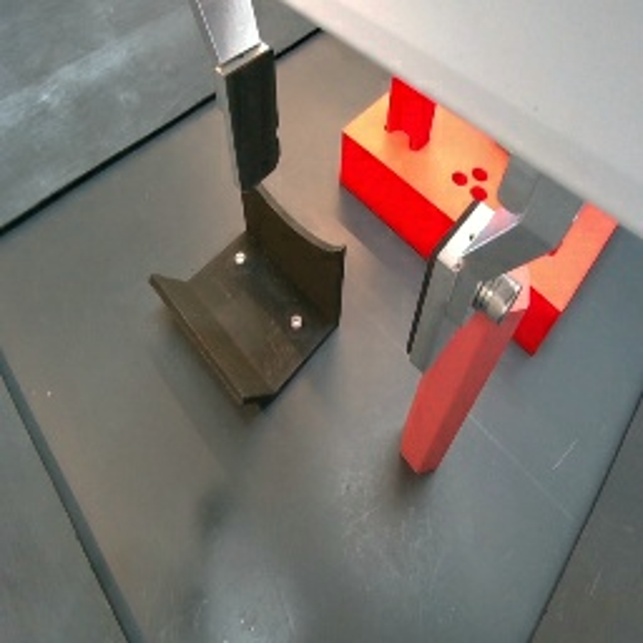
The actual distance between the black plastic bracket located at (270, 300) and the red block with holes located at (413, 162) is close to 6 in.
